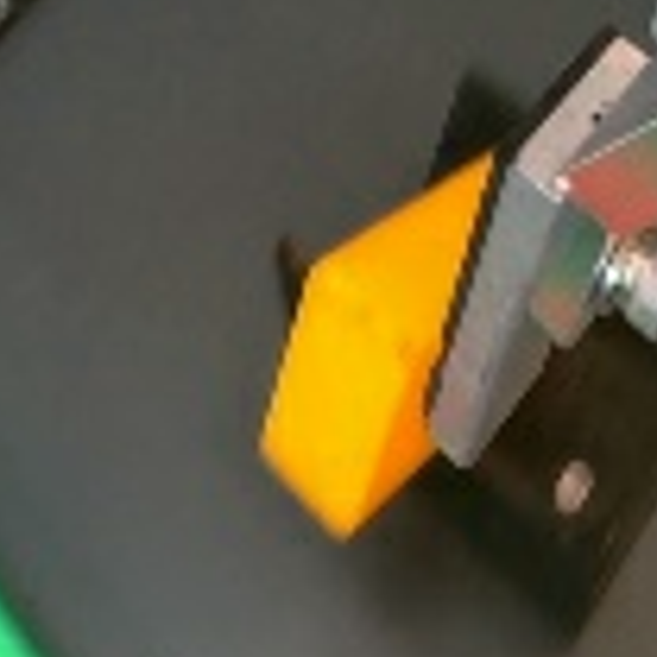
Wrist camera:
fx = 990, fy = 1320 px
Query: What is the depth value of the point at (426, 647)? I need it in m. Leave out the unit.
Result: 0.348
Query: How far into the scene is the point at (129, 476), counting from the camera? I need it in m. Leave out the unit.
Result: 0.379
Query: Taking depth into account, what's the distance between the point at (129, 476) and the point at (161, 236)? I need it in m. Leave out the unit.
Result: 0.083
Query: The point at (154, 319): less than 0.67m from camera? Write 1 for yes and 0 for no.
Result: 1
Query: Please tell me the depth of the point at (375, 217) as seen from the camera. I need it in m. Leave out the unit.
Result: 0.412
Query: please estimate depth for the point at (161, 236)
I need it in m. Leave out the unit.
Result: 0.418
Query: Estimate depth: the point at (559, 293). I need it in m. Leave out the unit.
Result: 0.114
